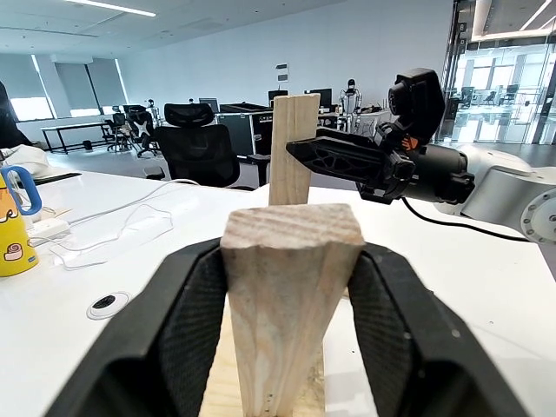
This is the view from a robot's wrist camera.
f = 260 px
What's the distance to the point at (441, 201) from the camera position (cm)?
22.3
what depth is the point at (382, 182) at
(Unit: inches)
8.4
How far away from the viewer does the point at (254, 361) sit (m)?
0.112
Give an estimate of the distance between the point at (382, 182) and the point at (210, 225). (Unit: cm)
38.6
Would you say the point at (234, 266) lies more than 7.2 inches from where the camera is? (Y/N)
N
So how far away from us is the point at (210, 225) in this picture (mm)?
524
